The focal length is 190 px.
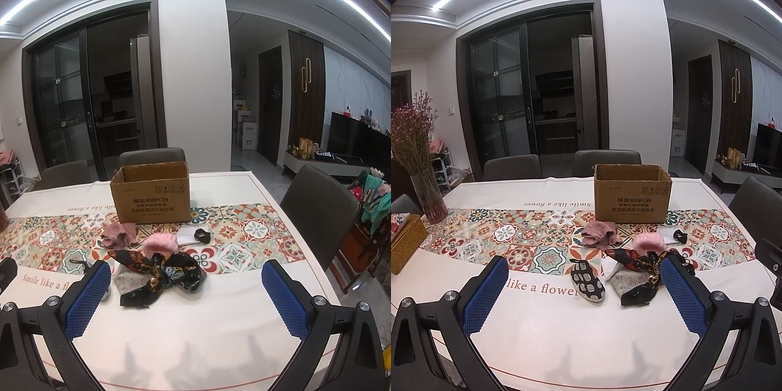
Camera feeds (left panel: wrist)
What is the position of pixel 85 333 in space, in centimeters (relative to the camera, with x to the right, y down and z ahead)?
(-22.4, 28.1, 25.1)

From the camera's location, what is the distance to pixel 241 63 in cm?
345.4

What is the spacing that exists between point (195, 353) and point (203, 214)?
1.407 ft

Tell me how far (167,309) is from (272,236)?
355 mm

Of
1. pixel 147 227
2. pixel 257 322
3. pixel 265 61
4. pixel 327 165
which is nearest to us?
pixel 257 322

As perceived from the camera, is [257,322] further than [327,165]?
No

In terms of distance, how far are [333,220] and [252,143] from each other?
343.8 centimetres

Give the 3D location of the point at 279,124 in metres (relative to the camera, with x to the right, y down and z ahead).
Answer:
(1.359, -1.162, 2.647)

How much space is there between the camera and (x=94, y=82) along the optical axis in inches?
110.74

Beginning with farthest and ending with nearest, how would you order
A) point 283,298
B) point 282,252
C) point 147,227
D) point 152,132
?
point 152,132
point 147,227
point 282,252
point 283,298

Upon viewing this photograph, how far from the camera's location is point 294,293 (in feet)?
0.230

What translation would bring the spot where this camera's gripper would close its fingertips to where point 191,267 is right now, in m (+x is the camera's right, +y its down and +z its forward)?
(-0.003, 0.113, 0.258)

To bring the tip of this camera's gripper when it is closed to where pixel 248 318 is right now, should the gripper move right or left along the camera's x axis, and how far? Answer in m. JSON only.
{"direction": "right", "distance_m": 0.115}

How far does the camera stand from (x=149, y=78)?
1.400 m

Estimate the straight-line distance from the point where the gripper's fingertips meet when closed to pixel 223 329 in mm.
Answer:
268

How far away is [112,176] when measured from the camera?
270.3 centimetres

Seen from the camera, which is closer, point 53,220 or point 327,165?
point 53,220

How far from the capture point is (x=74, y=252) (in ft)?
1.487

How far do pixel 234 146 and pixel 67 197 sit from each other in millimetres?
3609

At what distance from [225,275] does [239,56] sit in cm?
475.9

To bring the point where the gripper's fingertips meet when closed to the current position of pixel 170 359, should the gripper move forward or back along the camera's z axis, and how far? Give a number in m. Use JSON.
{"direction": "forward", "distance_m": 0.102}

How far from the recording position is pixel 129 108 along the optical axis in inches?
131.44

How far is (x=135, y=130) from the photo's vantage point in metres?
3.285

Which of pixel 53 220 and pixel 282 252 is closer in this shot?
pixel 282 252

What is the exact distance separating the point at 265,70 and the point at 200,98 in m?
2.305

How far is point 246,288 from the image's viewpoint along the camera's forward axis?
363 millimetres

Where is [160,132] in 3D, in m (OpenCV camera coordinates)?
(-0.305, -0.563, 1.563)
